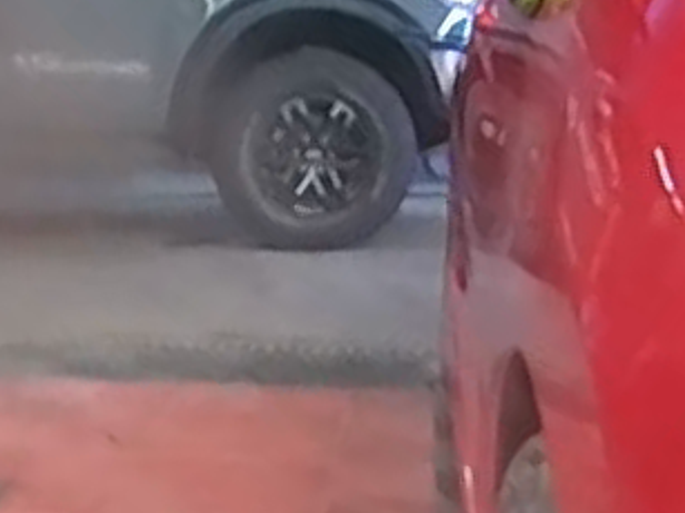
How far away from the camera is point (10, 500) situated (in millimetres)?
2390

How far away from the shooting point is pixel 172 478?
2504 mm

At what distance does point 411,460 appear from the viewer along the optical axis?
2.572 meters

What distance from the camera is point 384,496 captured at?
93.08 inches

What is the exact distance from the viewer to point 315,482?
8.141 feet

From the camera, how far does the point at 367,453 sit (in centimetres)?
264.0
